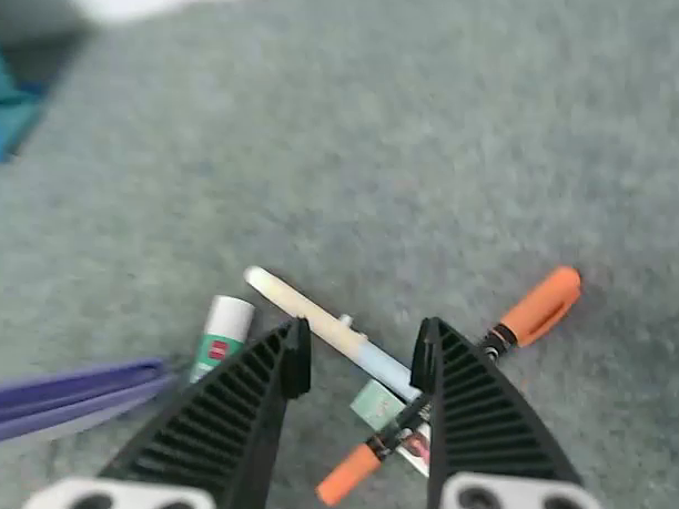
Input: Distance of the spot at pixel (296,103) relative to the cream pen located at (290,302), in mm? Reply in plain English.
Output: I'd say 147 millimetres.
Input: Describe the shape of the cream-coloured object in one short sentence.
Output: It is a long, thin stick with a rounded end.
Input: Find the depth of the spot at pixel (523,293). I need it in mm. Reply in plain English.
Output: It's 229 millimetres away.
Input: The spot at pixel (158,355) vs the spot at pixel (502,356): is the first one nearer the camera? True or false?
Output: False
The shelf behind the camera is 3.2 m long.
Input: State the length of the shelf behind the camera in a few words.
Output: 3.2 m long
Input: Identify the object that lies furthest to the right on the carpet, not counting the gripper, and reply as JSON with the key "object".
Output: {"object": "marker pen"}
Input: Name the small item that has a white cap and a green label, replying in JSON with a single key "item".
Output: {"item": "glue stick"}
Input: Let me know the depth of the cream pen located at (290,302). I need it in mm. Reply in plain English.
Output: 261 millimetres from the camera.
